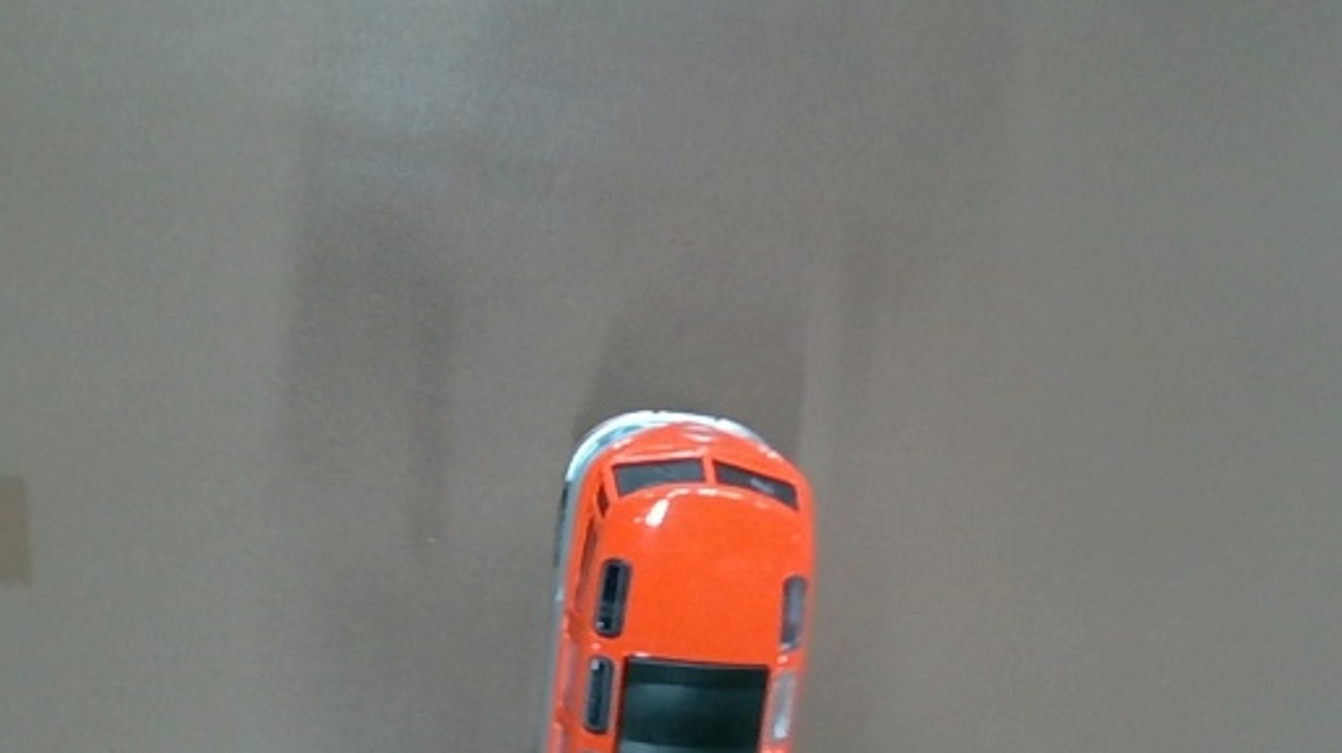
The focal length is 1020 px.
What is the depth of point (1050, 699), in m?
0.252
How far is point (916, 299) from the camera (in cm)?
24.0
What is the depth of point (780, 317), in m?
0.235
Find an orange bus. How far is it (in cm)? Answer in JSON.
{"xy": [684, 563], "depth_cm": 18.2}
